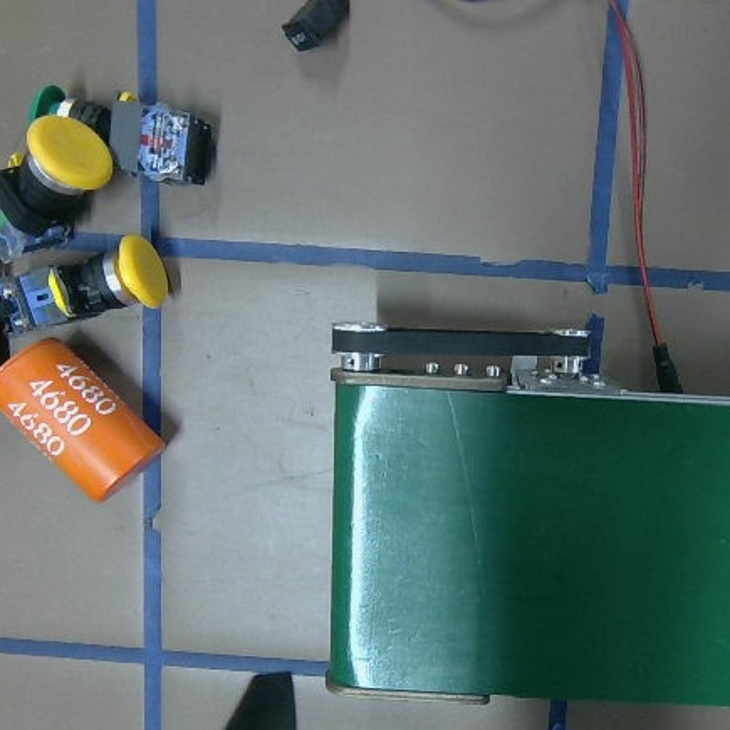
Is the orange cylinder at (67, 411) to the right of the parallel jaws?
Options: Yes | No

No

gripper too close to the yellow button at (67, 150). which way should it move sideways, left or right?
Options: right | left

right

Where is the yellow button vertically in the frame compared to the orange cylinder, up or down?
Options: down | up

up

